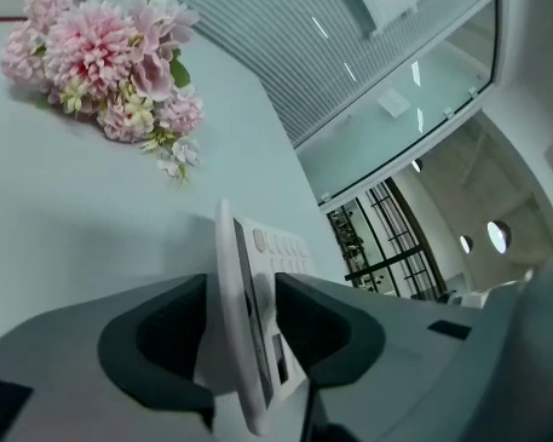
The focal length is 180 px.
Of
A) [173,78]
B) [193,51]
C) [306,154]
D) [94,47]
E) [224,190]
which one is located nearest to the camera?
[94,47]

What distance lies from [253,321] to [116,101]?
15.9 cm

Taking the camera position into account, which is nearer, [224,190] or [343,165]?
[224,190]

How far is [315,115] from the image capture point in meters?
0.878

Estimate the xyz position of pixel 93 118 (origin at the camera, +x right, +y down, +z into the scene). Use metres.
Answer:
(-0.139, -0.075, 0.083)

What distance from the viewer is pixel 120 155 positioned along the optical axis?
97 millimetres

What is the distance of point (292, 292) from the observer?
88 mm

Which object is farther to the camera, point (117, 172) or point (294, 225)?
point (294, 225)

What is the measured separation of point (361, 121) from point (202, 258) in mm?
1650

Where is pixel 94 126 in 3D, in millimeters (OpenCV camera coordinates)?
(-135, -67, 83)

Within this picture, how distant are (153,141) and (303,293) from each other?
14.6cm

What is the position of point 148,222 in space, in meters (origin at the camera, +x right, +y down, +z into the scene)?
(-0.083, 0.003, 0.102)

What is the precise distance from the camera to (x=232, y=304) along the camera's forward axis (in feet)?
0.280

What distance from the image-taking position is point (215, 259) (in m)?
0.133

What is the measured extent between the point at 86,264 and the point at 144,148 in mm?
95

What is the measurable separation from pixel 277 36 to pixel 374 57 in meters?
0.496

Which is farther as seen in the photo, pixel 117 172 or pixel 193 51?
pixel 193 51

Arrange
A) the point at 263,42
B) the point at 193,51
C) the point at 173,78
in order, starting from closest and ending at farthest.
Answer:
the point at 173,78
the point at 193,51
the point at 263,42

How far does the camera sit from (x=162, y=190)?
11.8 cm

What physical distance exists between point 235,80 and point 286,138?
19.7 centimetres

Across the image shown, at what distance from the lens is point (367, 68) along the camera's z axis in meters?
0.671

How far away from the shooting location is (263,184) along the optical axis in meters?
0.233

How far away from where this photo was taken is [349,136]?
1.443 meters
